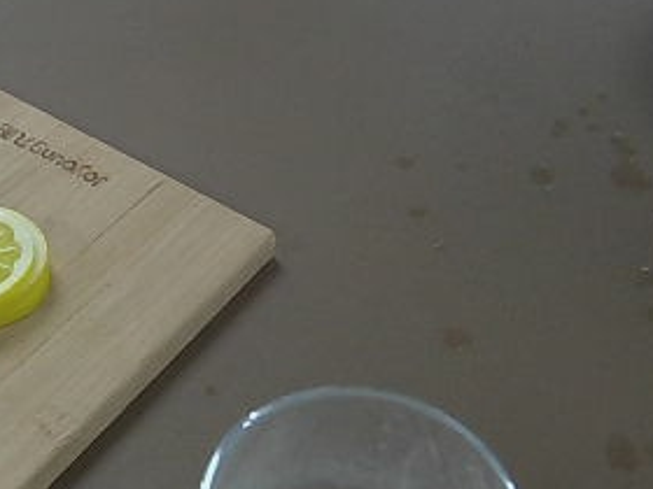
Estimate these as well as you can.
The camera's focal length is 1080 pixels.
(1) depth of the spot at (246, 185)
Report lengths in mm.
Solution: 551 millimeters
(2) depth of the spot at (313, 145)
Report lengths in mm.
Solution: 577 millimeters
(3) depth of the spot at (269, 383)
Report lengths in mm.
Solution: 465 millimeters
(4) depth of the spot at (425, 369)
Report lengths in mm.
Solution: 478 millimeters
